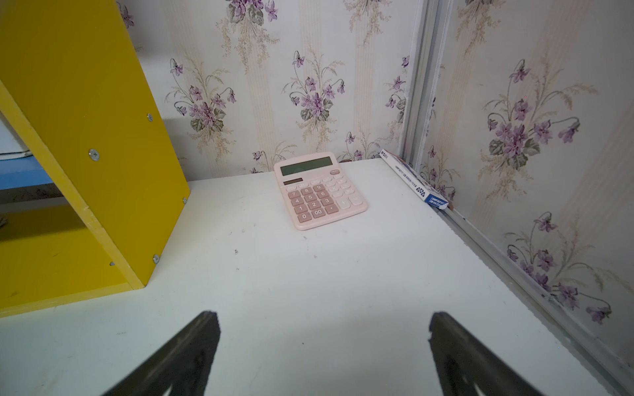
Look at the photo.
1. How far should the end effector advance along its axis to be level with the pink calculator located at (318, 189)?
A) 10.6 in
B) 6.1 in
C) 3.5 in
A
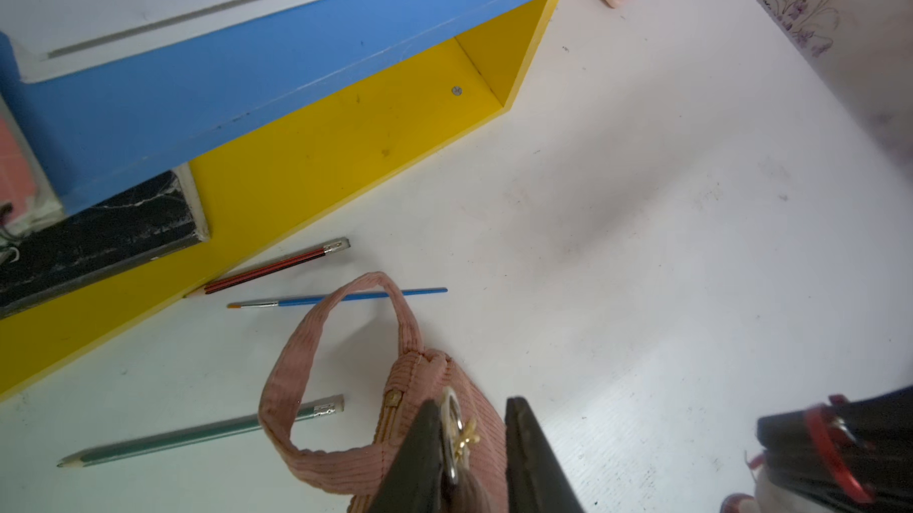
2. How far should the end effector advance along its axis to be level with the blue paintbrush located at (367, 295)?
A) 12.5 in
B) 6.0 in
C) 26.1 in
B
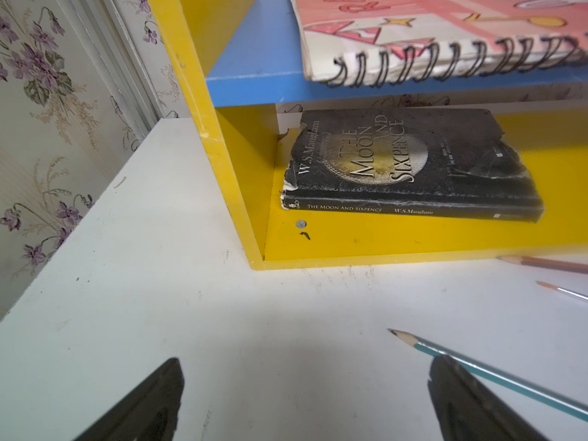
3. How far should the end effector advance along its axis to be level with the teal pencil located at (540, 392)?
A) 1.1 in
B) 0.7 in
A
